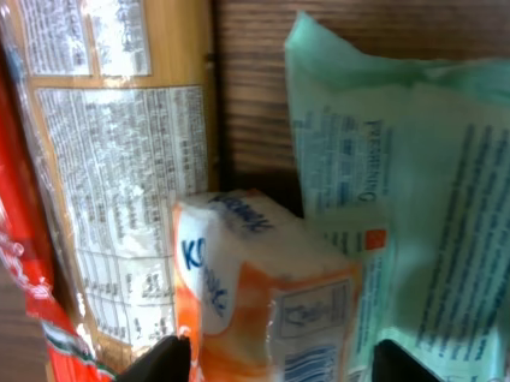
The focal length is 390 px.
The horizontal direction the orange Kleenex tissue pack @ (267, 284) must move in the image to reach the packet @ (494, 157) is right.
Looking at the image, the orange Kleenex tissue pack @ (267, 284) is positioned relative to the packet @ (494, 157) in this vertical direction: down.
